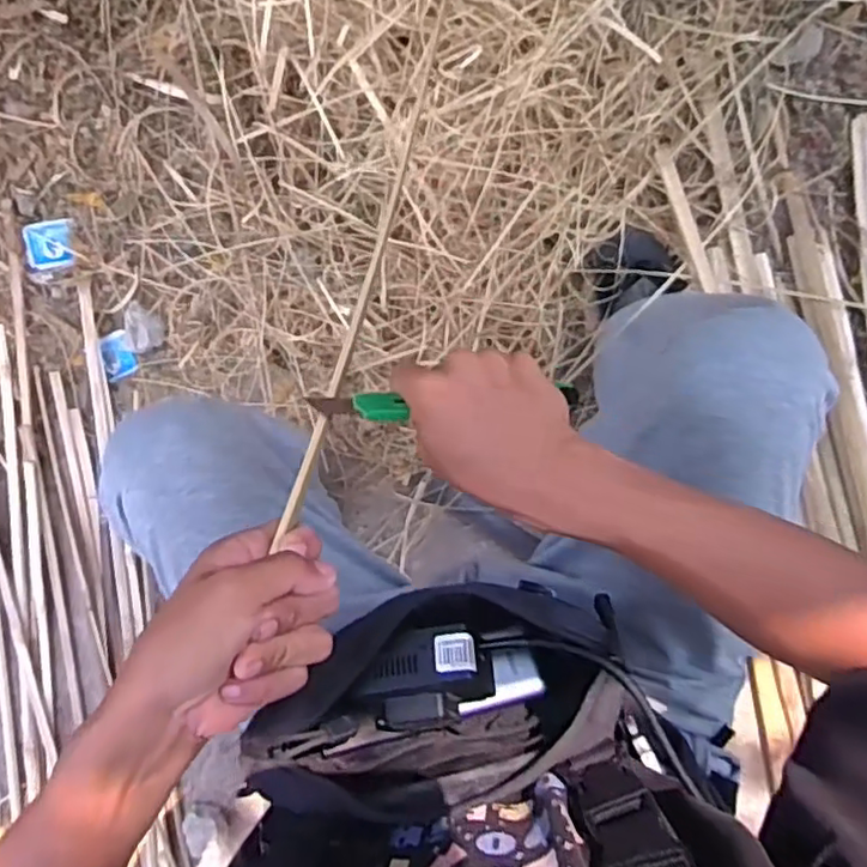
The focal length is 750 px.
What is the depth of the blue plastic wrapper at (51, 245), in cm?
98.8
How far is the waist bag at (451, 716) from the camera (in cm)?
45.7
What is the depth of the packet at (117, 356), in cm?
101.3
